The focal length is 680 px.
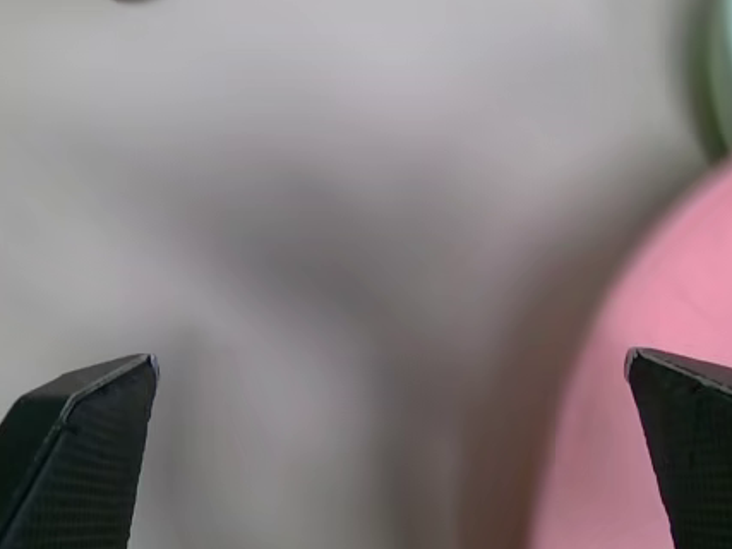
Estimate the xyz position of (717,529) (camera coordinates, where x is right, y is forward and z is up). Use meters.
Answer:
(0.041, 0.079, -0.030)

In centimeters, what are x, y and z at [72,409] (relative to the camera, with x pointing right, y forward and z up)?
(-3.2, 7.0, -1.4)

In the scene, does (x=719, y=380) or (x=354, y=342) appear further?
(x=354, y=342)

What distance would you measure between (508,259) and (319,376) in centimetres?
5.5

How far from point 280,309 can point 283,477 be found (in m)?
0.036

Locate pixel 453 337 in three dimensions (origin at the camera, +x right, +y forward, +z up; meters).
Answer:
(0.019, 0.152, -0.014)

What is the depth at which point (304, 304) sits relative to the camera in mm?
147

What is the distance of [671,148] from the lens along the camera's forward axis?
0.190 metres

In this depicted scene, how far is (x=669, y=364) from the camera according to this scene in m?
0.093

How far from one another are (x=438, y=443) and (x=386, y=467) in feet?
0.041

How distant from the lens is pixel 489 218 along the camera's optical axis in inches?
6.58

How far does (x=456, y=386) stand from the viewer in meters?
0.147

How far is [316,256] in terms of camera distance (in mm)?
152

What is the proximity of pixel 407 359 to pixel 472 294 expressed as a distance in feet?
0.076

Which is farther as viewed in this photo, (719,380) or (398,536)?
(398,536)

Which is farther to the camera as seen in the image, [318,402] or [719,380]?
[318,402]

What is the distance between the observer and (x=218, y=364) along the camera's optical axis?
5.32 inches

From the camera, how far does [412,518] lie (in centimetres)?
13.3

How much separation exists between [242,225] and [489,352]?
0.203 feet

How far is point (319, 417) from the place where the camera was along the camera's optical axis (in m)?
0.137
